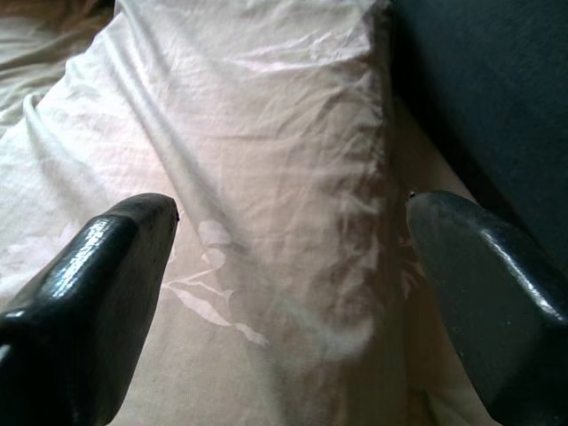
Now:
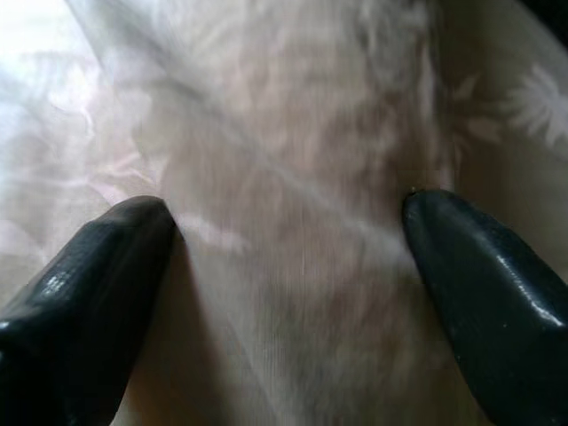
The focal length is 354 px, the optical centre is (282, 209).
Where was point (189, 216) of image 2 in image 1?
[240, 324]
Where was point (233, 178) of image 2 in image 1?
[264, 308]
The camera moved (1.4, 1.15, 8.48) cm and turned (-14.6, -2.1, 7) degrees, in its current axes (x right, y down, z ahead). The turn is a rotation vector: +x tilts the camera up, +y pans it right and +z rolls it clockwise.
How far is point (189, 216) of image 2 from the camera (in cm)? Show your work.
Match in image 1: (240, 324)
Lens distortion: small
Without the rotation = (240, 324) rotated by (14.6, 2.1, -7) degrees = (263, 233)
Parallax in x = 263 − 189 = 74 px
Pixels from centre = 263 − 282 = -19 px
Depth = (focal length × move right − pixels from centre × move ahead) ÷ parallax = (354 × 1.4 − (-19) × 8.48) ÷ 74 = (495.6 − (-161.12)) ÷ 74 = 656.72 ÷ 74 = 8.9 cm
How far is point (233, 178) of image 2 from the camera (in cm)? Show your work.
Match in image 1: (264, 308)
Lens distortion: small
Without the rotation = (264, 308) rotated by (14.6, 2.1, -7) degrees = (284, 216)
Parallax in x = 284 − 233 = 51 px
Pixels from centre = 284 − 282 = 2 px
Depth = (focal length × move right − pixels from centre × move ahead) ÷ parallax = (354 × 1.4 − 2 × 8.48) ÷ 51 = (495.6 − 16.96) ÷ 51 = 478.64 ÷ 51 = 9.4 cm
